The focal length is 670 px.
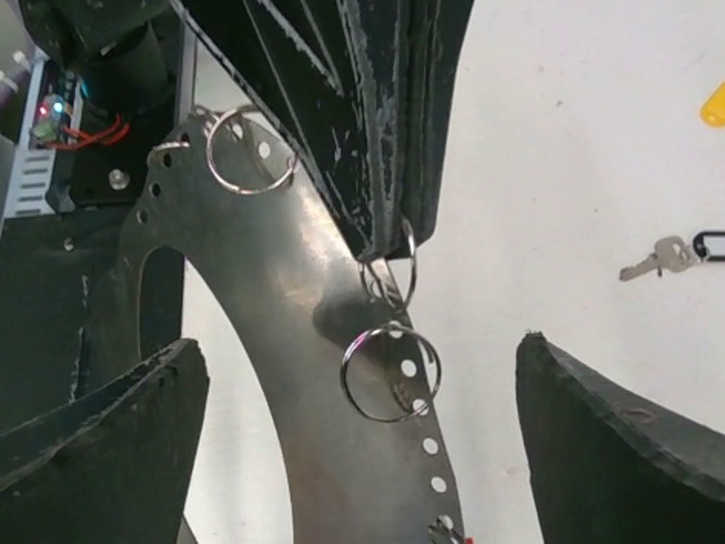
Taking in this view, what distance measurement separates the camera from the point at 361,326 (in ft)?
0.521

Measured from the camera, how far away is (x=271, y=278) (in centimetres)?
17.0

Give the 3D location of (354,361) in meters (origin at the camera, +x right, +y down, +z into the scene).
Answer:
(-0.002, 0.022, 0.160)

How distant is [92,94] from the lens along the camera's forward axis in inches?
18.36

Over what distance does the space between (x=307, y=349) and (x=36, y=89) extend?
17.48 inches

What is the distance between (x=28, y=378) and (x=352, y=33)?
36.5 centimetres

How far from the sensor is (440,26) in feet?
0.415

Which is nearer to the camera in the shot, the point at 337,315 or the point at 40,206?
the point at 337,315

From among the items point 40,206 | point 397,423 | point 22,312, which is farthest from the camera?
point 40,206

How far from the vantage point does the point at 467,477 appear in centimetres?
37.5

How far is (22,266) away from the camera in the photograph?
1.436 feet

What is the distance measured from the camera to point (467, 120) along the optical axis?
1.603ft

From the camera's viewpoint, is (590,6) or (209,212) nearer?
(209,212)

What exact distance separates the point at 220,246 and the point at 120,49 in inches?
12.54

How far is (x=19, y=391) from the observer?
0.400 m

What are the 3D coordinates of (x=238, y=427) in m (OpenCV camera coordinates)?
(-0.073, 0.092, 0.390)

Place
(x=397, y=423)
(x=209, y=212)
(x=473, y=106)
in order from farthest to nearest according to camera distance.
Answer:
(x=473, y=106), (x=209, y=212), (x=397, y=423)

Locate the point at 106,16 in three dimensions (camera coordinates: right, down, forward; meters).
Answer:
(-0.154, -0.154, 0.398)

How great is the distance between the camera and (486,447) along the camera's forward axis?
383 millimetres

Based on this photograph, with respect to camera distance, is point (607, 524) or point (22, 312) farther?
point (22, 312)

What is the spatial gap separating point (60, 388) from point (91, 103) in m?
0.209

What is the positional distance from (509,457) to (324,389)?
0.810 ft

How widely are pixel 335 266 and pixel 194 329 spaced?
279 millimetres
